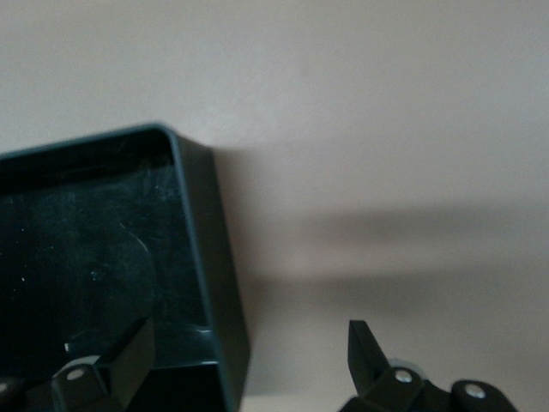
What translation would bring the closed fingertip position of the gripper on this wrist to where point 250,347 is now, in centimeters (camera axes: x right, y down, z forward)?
(-1.6, 8.1, 17.0)

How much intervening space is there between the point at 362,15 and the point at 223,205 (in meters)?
0.209

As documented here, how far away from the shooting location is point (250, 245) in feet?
1.058

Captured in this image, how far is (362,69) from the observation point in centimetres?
29.0

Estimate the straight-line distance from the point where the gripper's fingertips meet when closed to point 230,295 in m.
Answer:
0.134

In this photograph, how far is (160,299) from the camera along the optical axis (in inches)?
13.31

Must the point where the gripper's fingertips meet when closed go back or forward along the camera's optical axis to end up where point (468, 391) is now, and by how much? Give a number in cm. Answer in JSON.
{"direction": "back", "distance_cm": 6.9}

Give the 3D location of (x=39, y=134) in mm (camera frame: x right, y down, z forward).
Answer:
(-244, -75, 338)

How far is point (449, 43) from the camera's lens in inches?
10.94

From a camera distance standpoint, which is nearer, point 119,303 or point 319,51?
point 319,51

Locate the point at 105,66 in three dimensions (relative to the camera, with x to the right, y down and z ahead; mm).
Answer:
(-166, -137, 320)

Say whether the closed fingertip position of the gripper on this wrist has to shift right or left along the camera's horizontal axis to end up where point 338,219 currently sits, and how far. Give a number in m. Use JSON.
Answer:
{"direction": "right", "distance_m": 0.068}

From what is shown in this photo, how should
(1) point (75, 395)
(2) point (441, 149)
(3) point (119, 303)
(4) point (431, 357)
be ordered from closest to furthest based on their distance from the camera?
1. (1) point (75, 395)
2. (2) point (441, 149)
3. (4) point (431, 357)
4. (3) point (119, 303)

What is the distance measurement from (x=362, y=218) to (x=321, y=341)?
12.8cm

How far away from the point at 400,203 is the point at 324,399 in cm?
20.9

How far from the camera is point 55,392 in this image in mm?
99

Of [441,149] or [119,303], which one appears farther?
[119,303]

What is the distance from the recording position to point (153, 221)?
1.079ft

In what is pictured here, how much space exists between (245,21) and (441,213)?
0.807 feet

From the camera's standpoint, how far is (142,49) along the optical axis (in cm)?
31.3

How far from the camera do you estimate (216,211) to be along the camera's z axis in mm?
296

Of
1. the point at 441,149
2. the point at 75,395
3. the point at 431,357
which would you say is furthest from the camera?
the point at 431,357

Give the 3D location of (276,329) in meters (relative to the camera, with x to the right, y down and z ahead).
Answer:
(0.000, 0.121, 0.330)

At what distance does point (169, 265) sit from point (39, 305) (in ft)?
0.528

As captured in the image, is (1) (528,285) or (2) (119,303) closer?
(1) (528,285)

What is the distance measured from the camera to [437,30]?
278mm

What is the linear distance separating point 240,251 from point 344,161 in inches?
5.12
